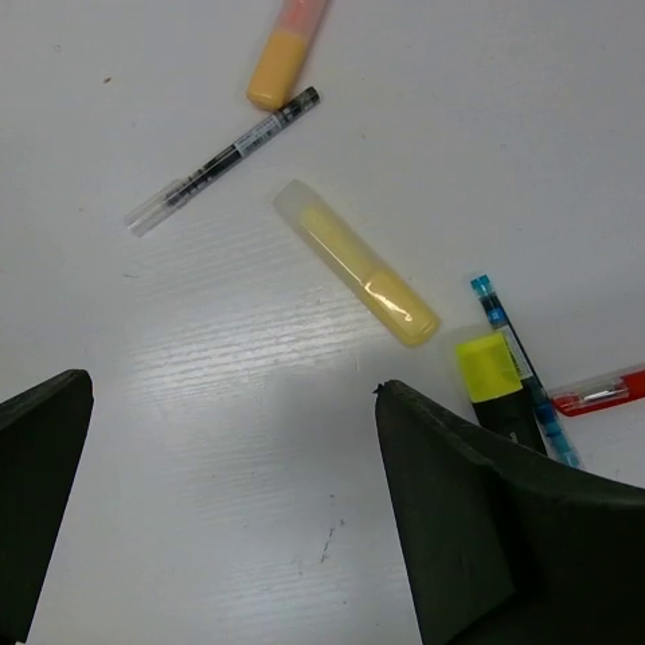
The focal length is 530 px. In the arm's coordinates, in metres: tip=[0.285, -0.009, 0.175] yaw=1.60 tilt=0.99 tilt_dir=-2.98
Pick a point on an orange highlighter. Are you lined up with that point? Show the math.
Orange highlighter: pixel (285, 53)
Spot straight below the gripper: (299, 381)
Gap right in the image ≈ -0.004 m
Gap up in the image ≈ 0.192 m
Image right, in the arm's axes = (cos(yaw), sin(yaw)) = (cos(1.60), sin(1.60)) = (-0.029, 1.000)
Image up, in the arm's axes = (-sin(yaw), cos(yaw)) = (-1.000, -0.029)
Move = gap right * image right + gap up * image up = -0.004 * (-0.029, 1.000) + 0.192 * (-1.000, -0.029) = (-0.192, -0.010) m
New position = tip + move = (0.285, -0.009) + (-0.192, -0.010) = (0.093, -0.019) m
Distance to move = sqrt((-0.192)^2 + (-0.010)^2) = 0.192 m
Lined up (within 0.02 m)? 0.192 >= 0.02, so no
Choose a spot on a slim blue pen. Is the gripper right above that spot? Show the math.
Slim blue pen: pixel (544, 413)
Spot straight below the gripper: (299, 381)
Gap right in the image ≈ 0.132 m
Gap up in the image ≈ -0.016 m
Image right, in the arm's axes = (cos(yaw), sin(yaw)) = (cos(1.60), sin(1.60)) = (-0.029, 1.000)
Image up, in the arm's axes = (-sin(yaw), cos(yaw)) = (-1.000, -0.029)
Move = gap right * image right + gap up * image up = 0.132 * (-0.029, 1.000) + (-0.016) * (-1.000, -0.029) = (0.012, 0.132) m
New position = tip + move = (0.285, -0.009) + (0.012, 0.132) = (0.297, 0.123) m
Distance to move = sqrt(0.012^2 + 0.132^2) = 0.133 m
Lined up (within 0.02 m)? 0.133 >= 0.02, so no
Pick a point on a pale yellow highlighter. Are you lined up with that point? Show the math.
Pale yellow highlighter: pixel (390, 298)
Spot straight below the gripper: (299, 381)
Gap right in the image ≈ 0.052 m
Gap up in the image ≈ 0.045 m
Image right, in the arm's axes = (cos(yaw), sin(yaw)) = (cos(1.60), sin(1.60)) = (-0.029, 1.000)
Image up, in the arm's axes = (-sin(yaw), cos(yaw)) = (-1.000, -0.029)
Move = gap right * image right + gap up * image up = 0.052 * (-0.029, 1.000) + 0.045 * (-1.000, -0.029) = (-0.047, 0.051) m
New position = tip + move = (0.285, -0.009) + (-0.047, 0.051) = (0.238, 0.042) m
Distance to move = sqrt((-0.047)^2 + 0.051^2) = 0.069 m
Lined up (within 0.02 m)? 0.069 >= 0.02, so no
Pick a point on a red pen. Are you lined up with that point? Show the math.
Red pen: pixel (605, 393)
Spot straight below the gripper: (299, 381)
Gap right in the image ≈ 0.162 m
Gap up in the image ≈ -0.006 m
Image right, in the arm's axes = (cos(yaw), sin(yaw)) = (cos(1.60), sin(1.60)) = (-0.029, 1.000)
Image up, in the arm's axes = (-sin(yaw), cos(yaw)) = (-1.000, -0.029)
Move = gap right * image right + gap up * image up = 0.162 * (-0.029, 1.000) + (-0.006) * (-1.000, -0.029) = (0.001, 0.162) m
New position = tip + move = (0.285, -0.009) + (0.001, 0.162) = (0.286, 0.153) m
Distance to move = sqrt(0.001^2 + 0.162^2) = 0.162 m
Lined up (within 0.02 m)? 0.162 >= 0.02, so no
